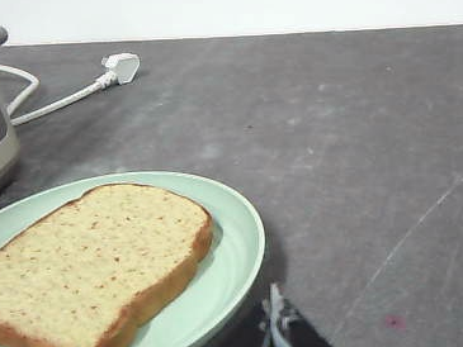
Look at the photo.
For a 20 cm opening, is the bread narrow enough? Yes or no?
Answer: yes
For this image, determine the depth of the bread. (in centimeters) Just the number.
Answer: 30.9
